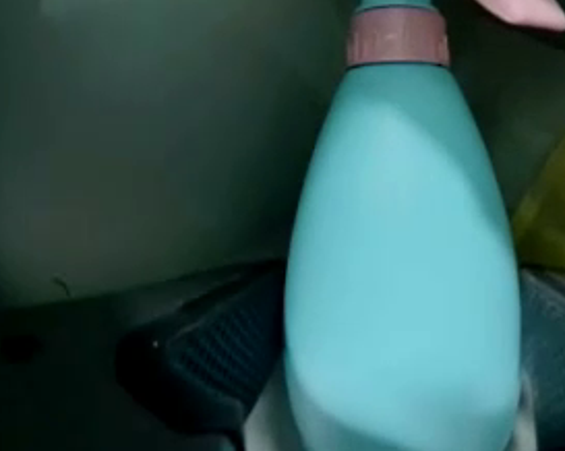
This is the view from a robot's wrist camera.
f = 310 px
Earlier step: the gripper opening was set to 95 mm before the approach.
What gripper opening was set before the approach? 95 mm
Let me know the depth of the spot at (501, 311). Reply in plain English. I'd say 72 mm.
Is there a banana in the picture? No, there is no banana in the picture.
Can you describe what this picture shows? A close-up view of a smooth teal bottle with a dusty pink collar, with dark gripper fingers on either side of it against a dark greenish-grey background.
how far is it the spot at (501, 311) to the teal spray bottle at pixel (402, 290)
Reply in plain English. That's roughly 30 mm.
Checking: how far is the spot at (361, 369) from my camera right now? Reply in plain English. It's about 77 mm away.
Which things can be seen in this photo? A teal bottle and dark textured gripper fingers
